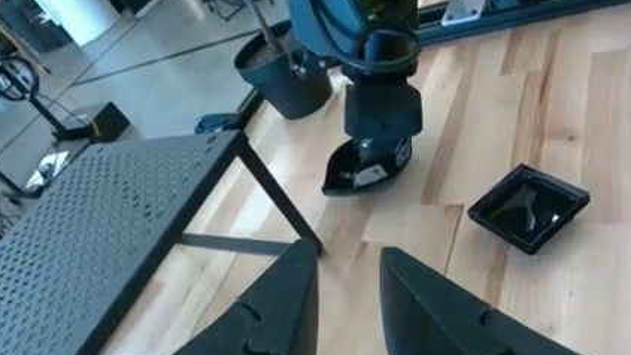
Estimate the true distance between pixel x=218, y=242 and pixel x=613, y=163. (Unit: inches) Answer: 15.5 in
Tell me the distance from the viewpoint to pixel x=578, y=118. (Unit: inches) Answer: 17.0 in
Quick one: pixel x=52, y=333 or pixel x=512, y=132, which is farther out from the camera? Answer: Pixel x=512, y=132
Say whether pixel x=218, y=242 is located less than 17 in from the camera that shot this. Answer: Nope
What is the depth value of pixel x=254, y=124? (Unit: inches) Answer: 28.0 in
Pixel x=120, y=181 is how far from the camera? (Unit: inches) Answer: 16.1 in
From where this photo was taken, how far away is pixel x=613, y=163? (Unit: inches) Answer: 15.0 in
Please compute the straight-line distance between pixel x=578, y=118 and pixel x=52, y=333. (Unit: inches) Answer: 17.5 in
